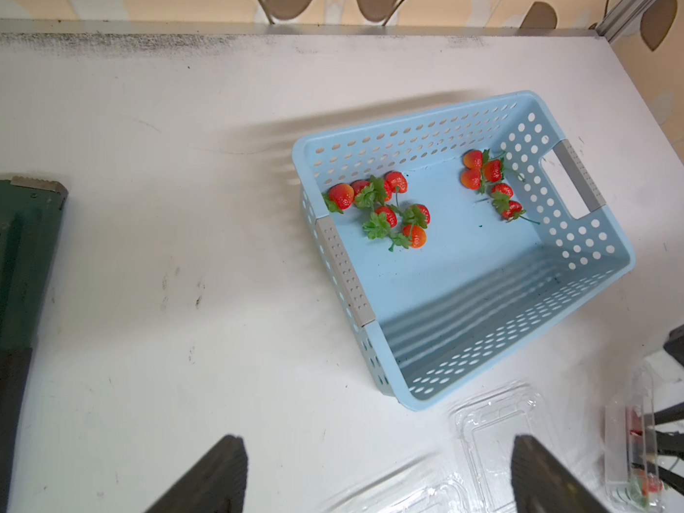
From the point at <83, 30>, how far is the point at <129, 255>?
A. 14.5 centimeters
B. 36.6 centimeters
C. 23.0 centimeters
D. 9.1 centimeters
C
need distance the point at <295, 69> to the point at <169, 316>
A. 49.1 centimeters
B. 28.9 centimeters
B
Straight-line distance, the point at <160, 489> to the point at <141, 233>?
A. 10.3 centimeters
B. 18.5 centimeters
B
